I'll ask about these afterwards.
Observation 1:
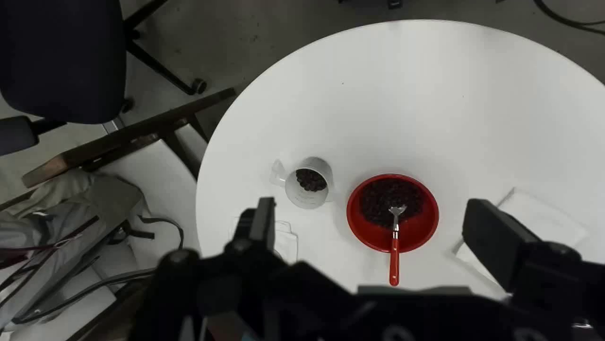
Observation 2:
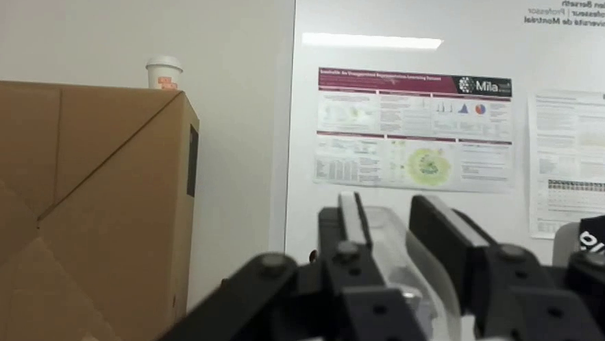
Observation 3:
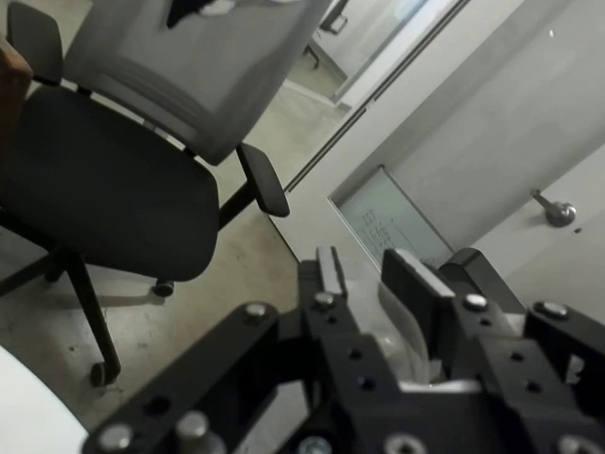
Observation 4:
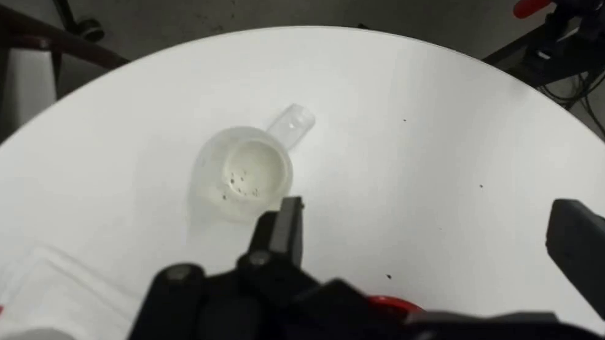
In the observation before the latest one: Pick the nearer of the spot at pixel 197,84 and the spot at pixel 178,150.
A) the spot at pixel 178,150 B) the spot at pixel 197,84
B
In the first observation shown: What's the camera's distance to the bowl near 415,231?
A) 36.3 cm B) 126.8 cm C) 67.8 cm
C
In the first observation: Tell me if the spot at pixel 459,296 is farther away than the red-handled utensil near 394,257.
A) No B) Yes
A
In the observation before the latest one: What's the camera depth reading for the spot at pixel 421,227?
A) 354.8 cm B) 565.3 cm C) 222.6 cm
C
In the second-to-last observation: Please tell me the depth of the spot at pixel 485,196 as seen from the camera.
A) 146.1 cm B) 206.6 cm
B
